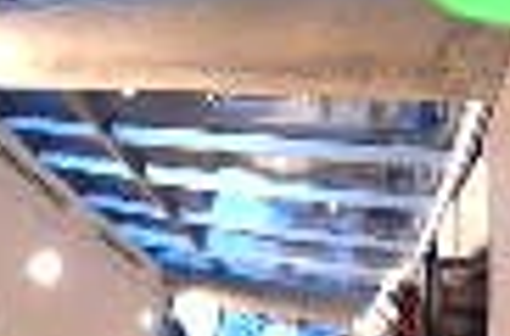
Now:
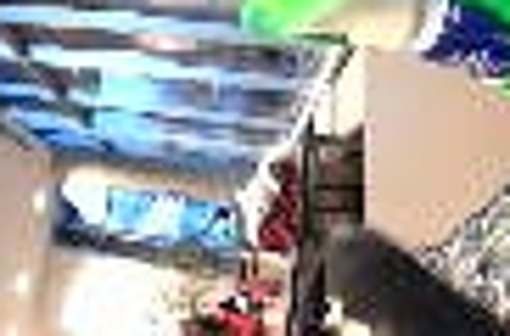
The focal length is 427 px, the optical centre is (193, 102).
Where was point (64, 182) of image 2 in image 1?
[174, 302]
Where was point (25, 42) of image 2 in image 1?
[141, 161]
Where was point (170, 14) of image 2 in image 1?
[284, 134]
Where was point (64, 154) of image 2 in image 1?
[176, 274]
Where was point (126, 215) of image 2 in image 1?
out of view
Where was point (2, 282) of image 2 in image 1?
out of view
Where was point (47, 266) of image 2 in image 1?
out of view
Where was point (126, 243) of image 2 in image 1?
out of view
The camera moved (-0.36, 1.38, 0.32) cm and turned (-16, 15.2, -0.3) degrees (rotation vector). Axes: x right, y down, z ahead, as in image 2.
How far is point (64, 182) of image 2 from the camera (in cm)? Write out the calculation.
Match in image 1: (174, 302)
Lens distortion: too large to triangulate
Depth by eye ≈ 674.1 cm
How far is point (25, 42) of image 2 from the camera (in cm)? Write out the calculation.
Match in image 1: (141, 161)
Lens distortion: too large to triangulate
Depth by eye ≈ 413.9 cm
